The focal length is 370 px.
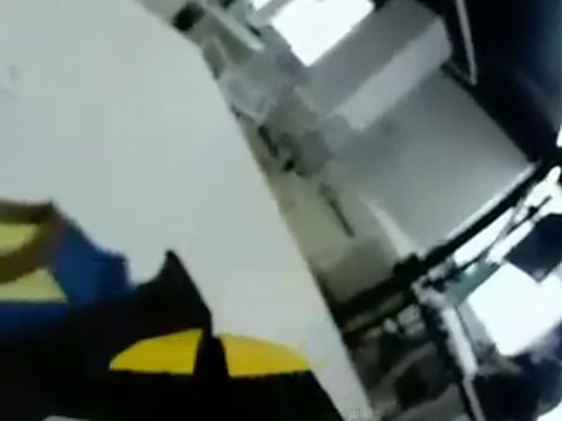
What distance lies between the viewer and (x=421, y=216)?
4248 mm

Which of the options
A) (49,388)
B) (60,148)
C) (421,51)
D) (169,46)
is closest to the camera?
(49,388)

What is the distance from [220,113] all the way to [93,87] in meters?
0.37

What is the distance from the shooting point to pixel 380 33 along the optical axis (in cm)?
385.8

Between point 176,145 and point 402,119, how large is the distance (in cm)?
476.6

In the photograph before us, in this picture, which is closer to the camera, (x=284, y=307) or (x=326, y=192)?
(x=284, y=307)

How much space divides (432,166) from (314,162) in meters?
1.91

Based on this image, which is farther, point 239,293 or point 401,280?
point 401,280

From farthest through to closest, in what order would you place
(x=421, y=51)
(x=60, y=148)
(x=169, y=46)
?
(x=421, y=51), (x=169, y=46), (x=60, y=148)

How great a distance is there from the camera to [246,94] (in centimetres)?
214.0

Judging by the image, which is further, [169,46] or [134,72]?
[169,46]

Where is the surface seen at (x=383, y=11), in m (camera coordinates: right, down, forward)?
(1.352, -2.338, 3.911)

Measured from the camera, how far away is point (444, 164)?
426.7 centimetres

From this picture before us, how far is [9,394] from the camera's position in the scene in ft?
0.43

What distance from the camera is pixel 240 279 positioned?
40.4 centimetres

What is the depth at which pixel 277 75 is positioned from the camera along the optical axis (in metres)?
2.22

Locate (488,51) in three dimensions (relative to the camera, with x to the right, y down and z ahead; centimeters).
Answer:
(245.7, -168.4, 345.6)

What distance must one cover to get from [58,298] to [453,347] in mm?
540

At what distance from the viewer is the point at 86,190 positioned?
274 mm

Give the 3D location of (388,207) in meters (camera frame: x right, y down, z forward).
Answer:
(1.362, -0.014, 4.517)

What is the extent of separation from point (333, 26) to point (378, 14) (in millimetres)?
1533

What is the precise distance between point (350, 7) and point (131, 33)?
563.6 cm

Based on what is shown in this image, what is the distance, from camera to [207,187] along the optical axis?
0.48 meters
